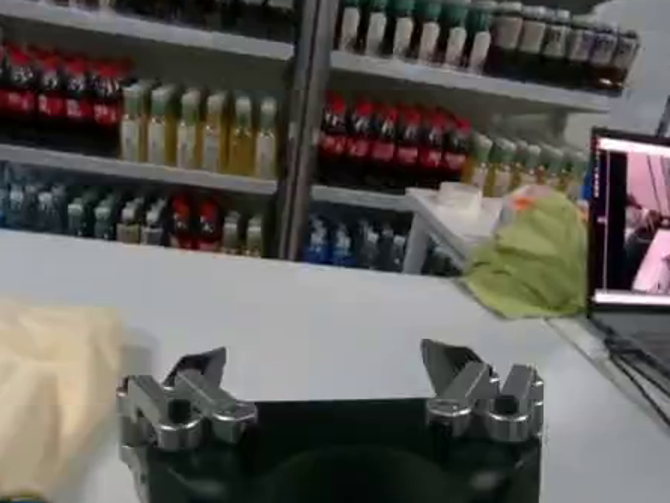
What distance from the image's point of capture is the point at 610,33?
139.7 centimetres

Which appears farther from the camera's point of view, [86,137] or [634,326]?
[86,137]

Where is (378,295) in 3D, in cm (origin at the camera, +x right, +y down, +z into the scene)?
(5.3, 5.5, 62.1)

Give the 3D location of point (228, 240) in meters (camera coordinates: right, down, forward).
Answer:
(-0.307, -0.032, 1.419)

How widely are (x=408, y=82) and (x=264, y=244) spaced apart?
68.9 cm

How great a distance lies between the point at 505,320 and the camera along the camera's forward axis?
61.6cm

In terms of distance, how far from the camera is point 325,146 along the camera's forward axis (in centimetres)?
137.5

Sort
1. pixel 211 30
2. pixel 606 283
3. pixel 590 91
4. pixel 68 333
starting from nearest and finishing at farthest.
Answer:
pixel 68 333 < pixel 606 283 < pixel 211 30 < pixel 590 91

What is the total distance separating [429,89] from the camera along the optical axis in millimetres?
1622

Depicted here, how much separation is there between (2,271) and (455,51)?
1235 mm

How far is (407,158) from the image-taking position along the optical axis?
141.9 cm

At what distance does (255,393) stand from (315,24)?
1.003m

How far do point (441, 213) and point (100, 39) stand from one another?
3.876ft

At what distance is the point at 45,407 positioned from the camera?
33.0cm

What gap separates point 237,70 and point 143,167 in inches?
19.71

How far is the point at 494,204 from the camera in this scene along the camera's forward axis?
47.94 inches

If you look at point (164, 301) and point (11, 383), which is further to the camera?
point (164, 301)

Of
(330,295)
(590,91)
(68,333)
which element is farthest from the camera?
(590,91)

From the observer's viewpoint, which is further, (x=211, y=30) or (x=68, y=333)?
(x=211, y=30)

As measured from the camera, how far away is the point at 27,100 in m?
1.250

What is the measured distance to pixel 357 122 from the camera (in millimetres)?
1385

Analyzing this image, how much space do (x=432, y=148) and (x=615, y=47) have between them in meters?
0.573

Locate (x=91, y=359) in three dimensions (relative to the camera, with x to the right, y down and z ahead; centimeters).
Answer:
(-18.4, 8.1, 36.6)
